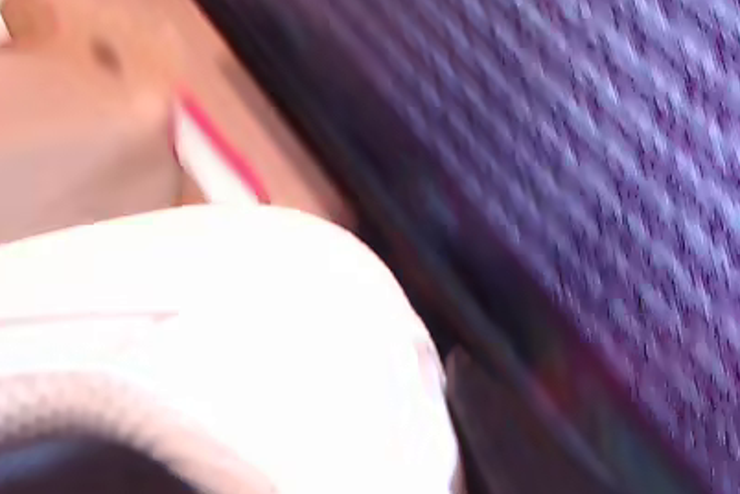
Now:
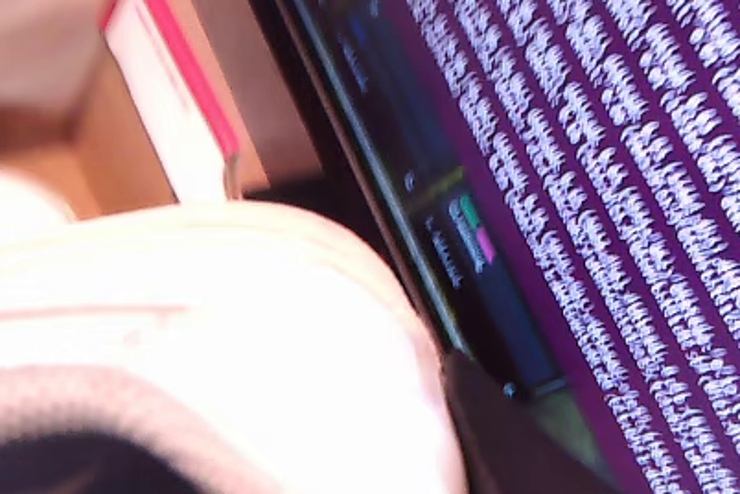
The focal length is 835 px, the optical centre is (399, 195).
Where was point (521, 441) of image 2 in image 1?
on the gripper
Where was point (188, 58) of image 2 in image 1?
[227, 144]
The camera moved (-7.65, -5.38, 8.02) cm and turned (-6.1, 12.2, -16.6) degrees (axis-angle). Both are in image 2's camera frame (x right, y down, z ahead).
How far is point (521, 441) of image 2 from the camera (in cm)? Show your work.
Match in image 1: it moves with the camera, so can't triangulate
Depth ~ 9.9 cm
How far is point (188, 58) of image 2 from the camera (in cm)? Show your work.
Match in image 1: (227, 144)
Lens distortion: small
Without the rotation = (227, 144) rotated by (6.1, -12.2, 16.6) degrees = (66, -30)
Disparity in x = 66 - 188 = -122 px
Pixels from centre = 66 - 399 = -333 px
Depth = (focal length * move right - pixels from centre * move ahead) / disparity = (835 * (-7.65) - (-333) * 8.02) / (-122) = (-6387.75 - (-2670.66)) / (-122) = -3717.09 / (-122) = 30.5 cm
